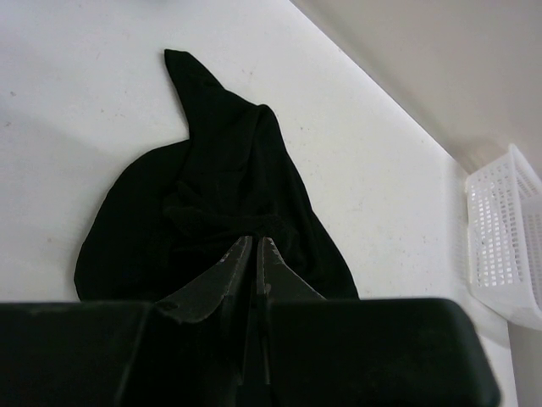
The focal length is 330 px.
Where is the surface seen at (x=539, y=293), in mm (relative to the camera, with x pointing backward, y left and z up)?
(-700, -590, -183)

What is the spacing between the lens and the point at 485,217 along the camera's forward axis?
647 millimetres

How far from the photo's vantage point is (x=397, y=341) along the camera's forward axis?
31 millimetres

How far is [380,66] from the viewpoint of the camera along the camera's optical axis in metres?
0.59

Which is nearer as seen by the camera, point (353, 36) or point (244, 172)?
point (244, 172)

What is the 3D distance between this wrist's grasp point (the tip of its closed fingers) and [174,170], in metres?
0.17

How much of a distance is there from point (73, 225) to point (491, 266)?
667 millimetres

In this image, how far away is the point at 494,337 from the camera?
634 mm

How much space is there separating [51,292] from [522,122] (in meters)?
0.80

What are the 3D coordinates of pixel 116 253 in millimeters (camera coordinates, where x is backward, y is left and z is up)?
(-247, 112, -34)

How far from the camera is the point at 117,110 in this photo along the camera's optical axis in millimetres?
280

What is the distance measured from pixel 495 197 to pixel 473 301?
0.676ft

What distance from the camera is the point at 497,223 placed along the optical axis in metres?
0.62

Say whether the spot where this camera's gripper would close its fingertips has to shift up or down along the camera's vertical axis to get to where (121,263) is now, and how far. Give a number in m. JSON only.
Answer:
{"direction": "down", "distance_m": 0.025}

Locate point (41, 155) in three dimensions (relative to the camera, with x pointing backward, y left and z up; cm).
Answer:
(-23.7, 16.2, 3.8)

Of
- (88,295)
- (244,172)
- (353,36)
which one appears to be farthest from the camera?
(353,36)

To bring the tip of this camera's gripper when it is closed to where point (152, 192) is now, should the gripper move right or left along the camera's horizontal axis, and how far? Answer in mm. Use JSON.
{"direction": "left", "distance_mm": 89}

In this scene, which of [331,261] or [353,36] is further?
[353,36]

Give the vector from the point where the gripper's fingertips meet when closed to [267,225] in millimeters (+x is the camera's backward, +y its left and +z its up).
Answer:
(-176, -7, 0)

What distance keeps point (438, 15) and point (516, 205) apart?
0.36 meters

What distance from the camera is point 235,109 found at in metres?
0.35

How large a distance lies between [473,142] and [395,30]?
33.7cm

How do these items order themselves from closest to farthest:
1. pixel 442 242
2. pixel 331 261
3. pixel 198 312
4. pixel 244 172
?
1. pixel 198 312
2. pixel 244 172
3. pixel 331 261
4. pixel 442 242

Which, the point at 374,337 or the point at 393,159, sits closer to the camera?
the point at 374,337

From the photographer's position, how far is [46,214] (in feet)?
0.76

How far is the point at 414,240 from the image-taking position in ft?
1.75

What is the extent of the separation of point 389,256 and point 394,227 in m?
0.05
